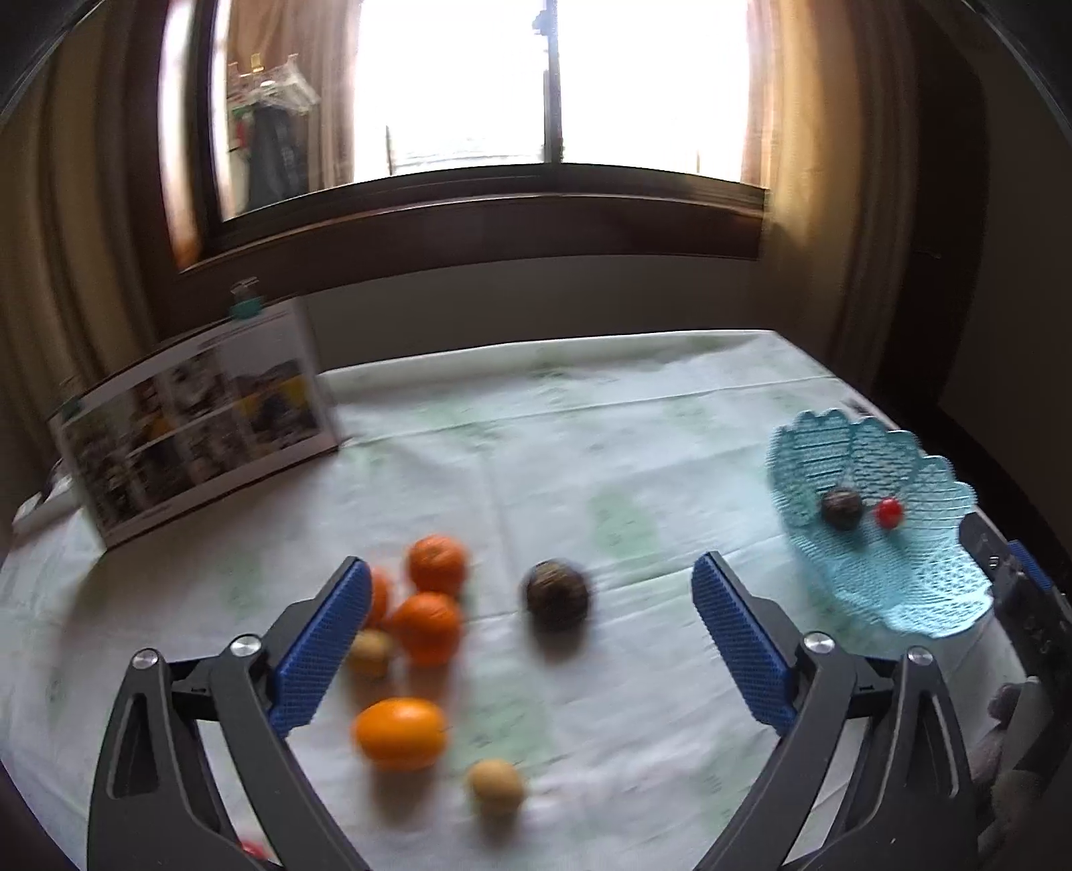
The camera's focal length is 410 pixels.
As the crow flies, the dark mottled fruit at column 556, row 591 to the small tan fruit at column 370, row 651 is 104 mm.
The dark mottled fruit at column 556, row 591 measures 35 mm across.
